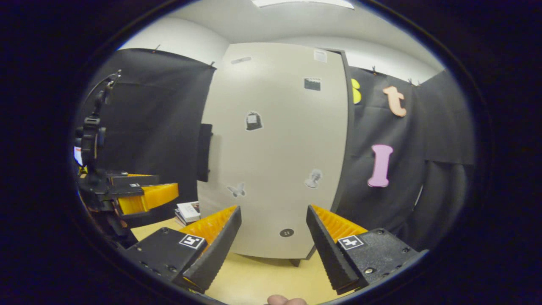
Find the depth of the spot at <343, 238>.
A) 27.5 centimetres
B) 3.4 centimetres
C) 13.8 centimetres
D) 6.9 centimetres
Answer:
D)
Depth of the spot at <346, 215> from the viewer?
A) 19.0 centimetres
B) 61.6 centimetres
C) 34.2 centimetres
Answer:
B)
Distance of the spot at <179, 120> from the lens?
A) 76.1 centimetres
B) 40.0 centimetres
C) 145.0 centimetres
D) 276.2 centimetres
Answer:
A)
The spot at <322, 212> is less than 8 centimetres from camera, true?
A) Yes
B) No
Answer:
B)
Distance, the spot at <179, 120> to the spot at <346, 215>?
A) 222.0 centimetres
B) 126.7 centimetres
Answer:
B)
